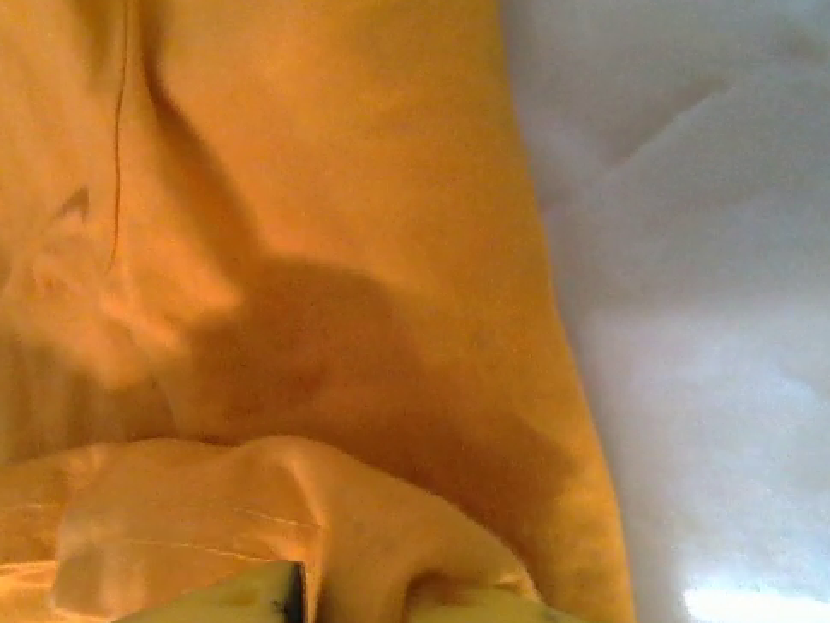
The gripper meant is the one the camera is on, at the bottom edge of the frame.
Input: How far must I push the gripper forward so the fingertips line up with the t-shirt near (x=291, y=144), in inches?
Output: 2.1 in
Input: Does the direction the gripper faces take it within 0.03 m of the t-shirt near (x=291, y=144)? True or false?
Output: false
